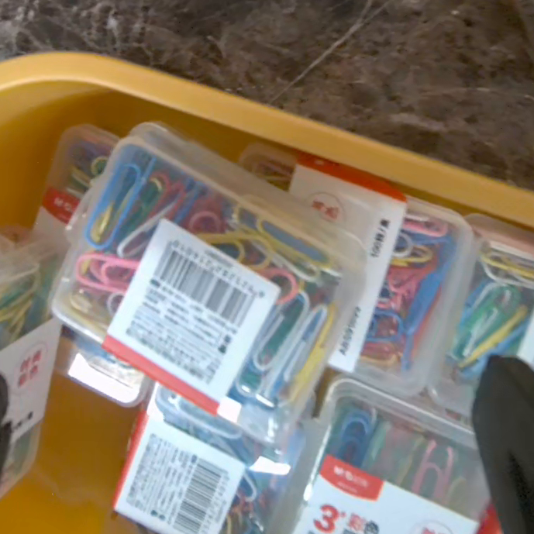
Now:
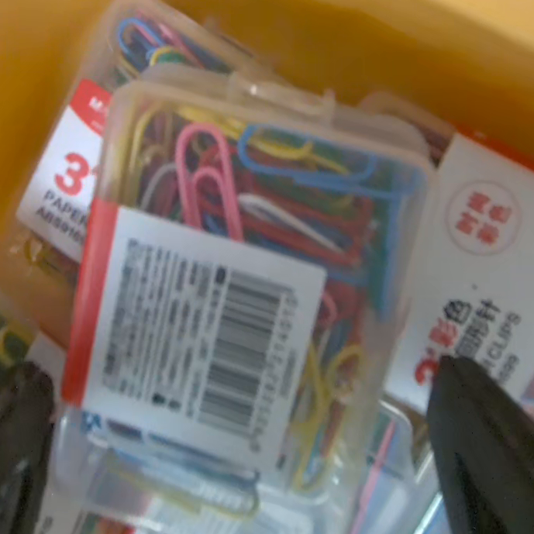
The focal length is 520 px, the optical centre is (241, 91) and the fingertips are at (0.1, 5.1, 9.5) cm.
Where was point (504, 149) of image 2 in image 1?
[329, 168]
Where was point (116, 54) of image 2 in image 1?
[70, 166]
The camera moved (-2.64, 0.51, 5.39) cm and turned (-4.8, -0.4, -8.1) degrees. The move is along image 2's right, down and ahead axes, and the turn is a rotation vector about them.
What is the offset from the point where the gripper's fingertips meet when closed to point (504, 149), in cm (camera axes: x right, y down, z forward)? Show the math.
Same point in image 1: (329, 168)
Lens distortion: small
Corrected for the turn = (329, 168) rotated by (4.8, 0.4, 8.1) degrees = (323, 136)
Disparity in x = 323 - 504 = -181 px
Pixels from centre = 323 - 241 = 82 px
Depth = (focal length · move right - pixels from centre · move ahead) / disparity = (520 · (-2.64) - 82 · 5.39) / (-181) = (-1372.8 - 441.98) / (-181) = -1814.78 / (-181) = 10.0 cm
Right of the camera = (x - centre x) · depth / focal length = (504 - 241) · 10.0 / 520 = 5.1 cm
Down from the camera = (y - centre y) · depth / focal length = (149 - 91) · 10.0 / 520 = 1.1 cm
From the fingertips = (right, down, depth) - fingertips = (5.1, 1.1, 10.0) - (0.1, 5.1, 9.5) = (5.0, -4.0, 0.5) cm
Between the fingers? no
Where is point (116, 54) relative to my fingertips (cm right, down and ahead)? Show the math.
Same point in image 1: (70, 166)
Lens distortion: small
Corrected for the turn = (70, 166) rotated by (4.8, 0.4, 8.1) degrees = (69, 98)
Disparity in x = 69 - 116 = -47 px
Pixels from centre = 69 - 241 = -172 px
Depth = (focal length · move right - pixels from centre · move ahead) / disparity = (520 · (-2.64) - (-172) · 5.39) / (-47) = (-1372.8 - (-927.08)) / (-47) = -445.72 / (-47) = 9.5 cm
Right of the camera = (x - centre x) · depth / focal length = (116 - 241) · 9.5 / 520 = -2.3 cm
Down from the camera = (y - centre y) · depth / focal length = (54 - 91) · 9.5 / 520 = -0.7 cm
From the fingertips = (right, down, depth) - fingertips = (-2.3, -0.7, 9.5) - (0.1, 5.1, 9.5) = (-2.4, -5.8, 0.0) cm
Between the fingers? no
